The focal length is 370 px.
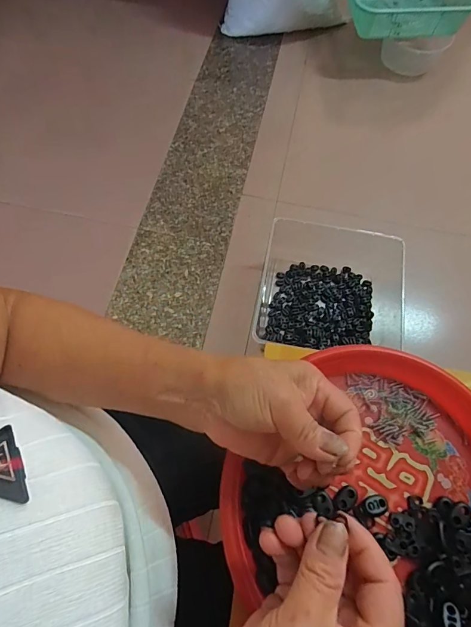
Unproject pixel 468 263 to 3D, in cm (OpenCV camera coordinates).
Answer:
(65.8, -14.3, 102.4)

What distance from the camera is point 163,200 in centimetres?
105.5

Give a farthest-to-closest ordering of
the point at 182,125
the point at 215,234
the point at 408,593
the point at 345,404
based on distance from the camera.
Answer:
the point at 182,125, the point at 215,234, the point at 408,593, the point at 345,404

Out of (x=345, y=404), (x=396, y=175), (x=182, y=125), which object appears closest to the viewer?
(x=345, y=404)

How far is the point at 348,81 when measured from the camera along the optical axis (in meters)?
1.362

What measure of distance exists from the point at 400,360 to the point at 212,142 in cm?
102.7

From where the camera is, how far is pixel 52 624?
0.169 meters

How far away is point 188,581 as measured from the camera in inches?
17.50

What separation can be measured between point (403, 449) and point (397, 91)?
150.5 centimetres

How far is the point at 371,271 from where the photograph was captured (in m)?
0.941

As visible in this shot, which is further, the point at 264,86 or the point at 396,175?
the point at 396,175

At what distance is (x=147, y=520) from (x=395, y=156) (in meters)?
1.641

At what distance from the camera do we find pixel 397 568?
0.965ft

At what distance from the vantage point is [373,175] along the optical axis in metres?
1.572

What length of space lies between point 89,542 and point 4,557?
0.131 feet

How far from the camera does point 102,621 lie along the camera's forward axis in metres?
0.188

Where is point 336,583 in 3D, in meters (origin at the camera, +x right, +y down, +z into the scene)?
(0.052, 0.137, 0.196)

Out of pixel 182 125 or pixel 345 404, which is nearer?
pixel 345 404

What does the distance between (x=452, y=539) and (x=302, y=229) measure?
27.65 inches

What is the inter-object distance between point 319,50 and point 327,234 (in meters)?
0.900

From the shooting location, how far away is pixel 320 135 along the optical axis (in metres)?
1.504

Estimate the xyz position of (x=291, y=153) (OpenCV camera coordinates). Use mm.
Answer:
(242, -694, 1563)

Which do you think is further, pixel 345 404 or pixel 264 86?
pixel 264 86
